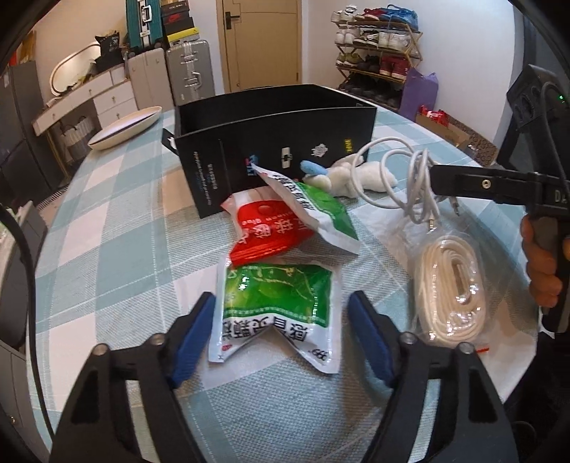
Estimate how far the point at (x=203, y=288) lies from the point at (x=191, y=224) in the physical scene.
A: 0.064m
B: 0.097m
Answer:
A
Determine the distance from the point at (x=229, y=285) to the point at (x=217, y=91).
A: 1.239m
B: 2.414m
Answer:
B
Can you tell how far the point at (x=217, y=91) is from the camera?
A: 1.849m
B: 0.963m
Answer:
A
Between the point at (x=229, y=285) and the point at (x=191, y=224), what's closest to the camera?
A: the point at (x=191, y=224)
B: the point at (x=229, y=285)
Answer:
B
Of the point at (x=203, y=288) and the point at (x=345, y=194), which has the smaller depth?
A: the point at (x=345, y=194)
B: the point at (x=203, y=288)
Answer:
B
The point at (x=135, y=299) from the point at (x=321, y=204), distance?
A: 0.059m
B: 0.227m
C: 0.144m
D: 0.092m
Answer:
C
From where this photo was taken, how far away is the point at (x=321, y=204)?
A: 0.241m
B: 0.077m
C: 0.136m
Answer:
C
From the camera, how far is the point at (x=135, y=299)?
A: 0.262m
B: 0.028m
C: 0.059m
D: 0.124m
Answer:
D
